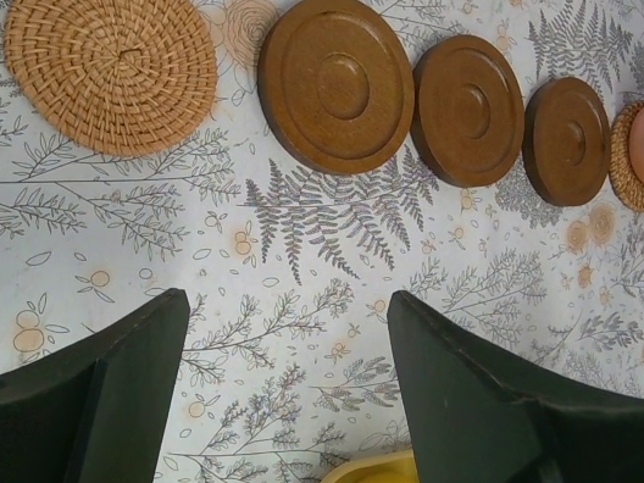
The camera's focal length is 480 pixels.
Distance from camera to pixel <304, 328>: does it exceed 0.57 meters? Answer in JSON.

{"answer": false}

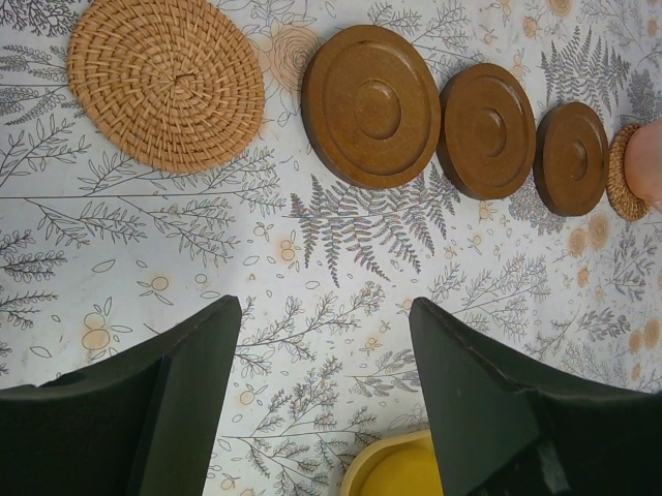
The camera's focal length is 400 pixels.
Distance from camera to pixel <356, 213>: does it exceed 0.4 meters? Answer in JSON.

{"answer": false}

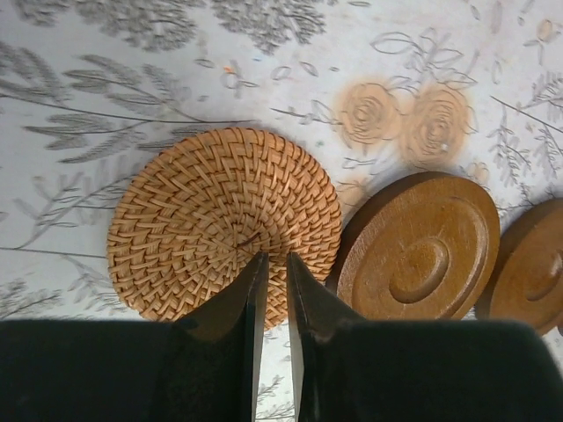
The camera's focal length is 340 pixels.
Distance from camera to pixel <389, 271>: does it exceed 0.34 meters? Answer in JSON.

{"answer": false}

